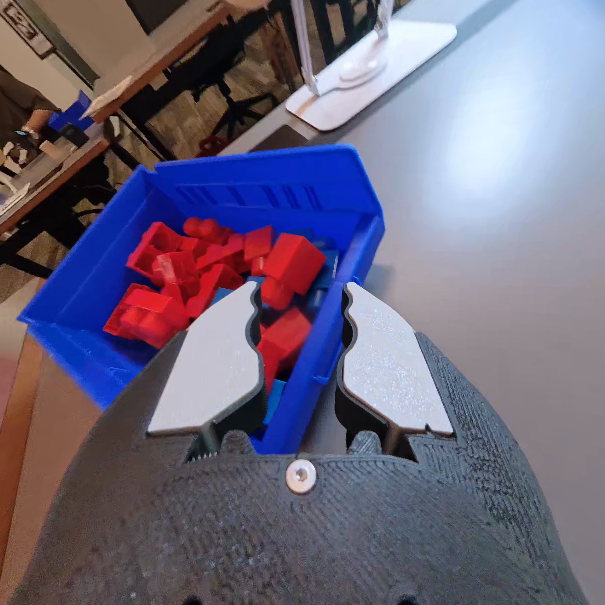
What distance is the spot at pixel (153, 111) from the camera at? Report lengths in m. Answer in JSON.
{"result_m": 1.270}
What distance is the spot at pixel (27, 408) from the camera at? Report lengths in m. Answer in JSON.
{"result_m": 0.342}
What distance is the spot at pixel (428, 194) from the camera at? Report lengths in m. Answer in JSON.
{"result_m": 0.251}
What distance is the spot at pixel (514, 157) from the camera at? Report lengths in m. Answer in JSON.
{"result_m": 0.232}
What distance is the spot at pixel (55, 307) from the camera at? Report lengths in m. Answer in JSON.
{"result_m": 0.269}
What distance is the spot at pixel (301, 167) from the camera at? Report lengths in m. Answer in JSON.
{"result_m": 0.199}
